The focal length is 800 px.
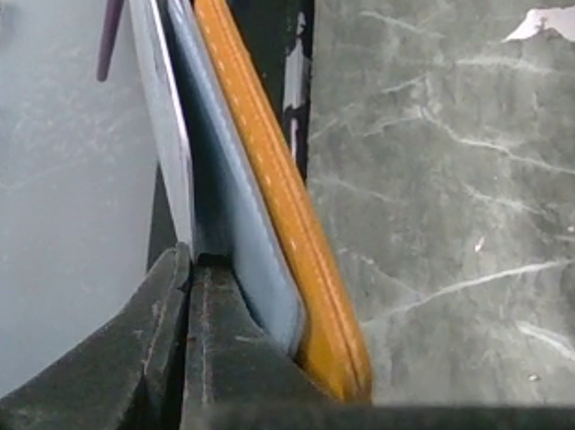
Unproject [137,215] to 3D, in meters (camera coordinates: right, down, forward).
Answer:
(-0.087, 0.000, 0.455)

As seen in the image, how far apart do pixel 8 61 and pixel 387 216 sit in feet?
1.81

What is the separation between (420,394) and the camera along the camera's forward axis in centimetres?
27.4

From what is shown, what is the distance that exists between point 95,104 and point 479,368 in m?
0.37

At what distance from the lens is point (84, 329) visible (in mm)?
482

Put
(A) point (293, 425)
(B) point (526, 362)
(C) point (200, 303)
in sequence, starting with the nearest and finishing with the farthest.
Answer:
(A) point (293, 425) < (C) point (200, 303) < (B) point (526, 362)

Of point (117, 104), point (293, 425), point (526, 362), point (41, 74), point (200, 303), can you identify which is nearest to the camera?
point (293, 425)

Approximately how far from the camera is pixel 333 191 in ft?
1.08

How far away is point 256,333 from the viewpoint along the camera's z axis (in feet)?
0.34

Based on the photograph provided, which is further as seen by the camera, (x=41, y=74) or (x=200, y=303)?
(x=41, y=74)

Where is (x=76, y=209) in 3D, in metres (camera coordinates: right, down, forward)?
(-0.142, -0.004, 0.529)

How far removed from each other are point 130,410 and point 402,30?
266mm

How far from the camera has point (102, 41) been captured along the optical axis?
0.55 meters

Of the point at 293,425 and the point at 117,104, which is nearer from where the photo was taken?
the point at 293,425

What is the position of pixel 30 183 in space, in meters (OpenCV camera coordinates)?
(-0.204, -0.025, 0.619)

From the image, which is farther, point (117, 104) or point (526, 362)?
point (117, 104)

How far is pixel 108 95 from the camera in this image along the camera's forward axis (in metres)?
0.53

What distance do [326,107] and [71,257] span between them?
247 millimetres

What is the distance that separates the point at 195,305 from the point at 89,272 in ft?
1.30

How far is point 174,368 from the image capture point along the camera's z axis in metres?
0.10

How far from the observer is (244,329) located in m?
0.10

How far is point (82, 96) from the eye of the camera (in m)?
0.57
